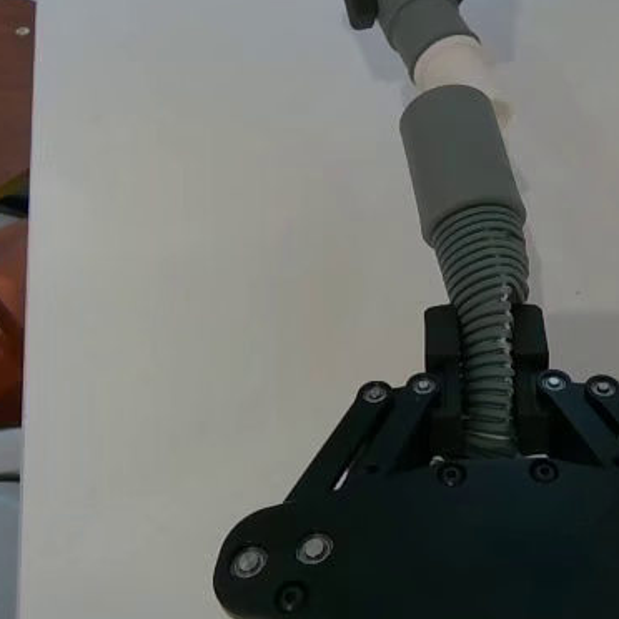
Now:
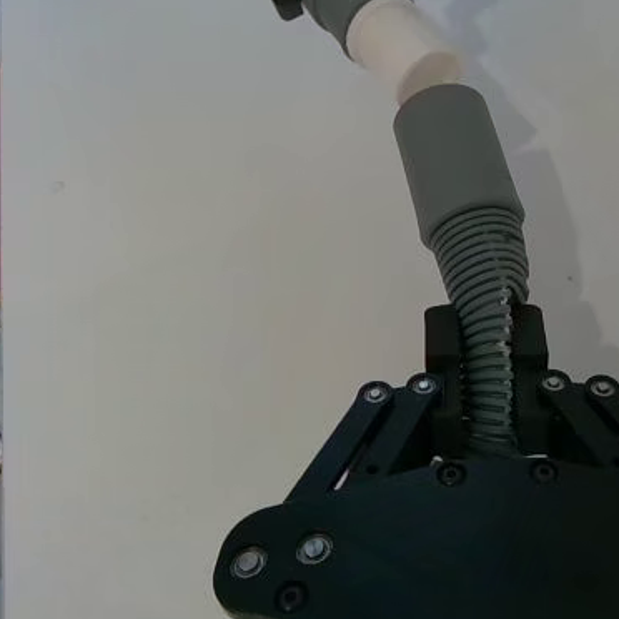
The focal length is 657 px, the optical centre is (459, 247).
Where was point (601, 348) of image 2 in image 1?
[599, 367]
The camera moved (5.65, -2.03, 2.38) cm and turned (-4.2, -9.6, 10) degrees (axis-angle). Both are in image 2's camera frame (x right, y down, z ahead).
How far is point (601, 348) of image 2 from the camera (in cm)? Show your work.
Match in image 1: (599, 367)
Lens distortion: small
Without the rotation = (599, 367) rotated by (4.2, 9.6, -10) degrees = (733, 286)
Shift in x = 733 - 601 = 132 px
Pixels from centre = 733 - 459 = 274 px
Depth = (focal length · move right - pixels from centre · move ahead) / shift = (657 · 5.65 - 274 · 2.38) / 132 = (3712.05 - 652.12) / 132 = 3059.93 / 132 = 23.2 cm
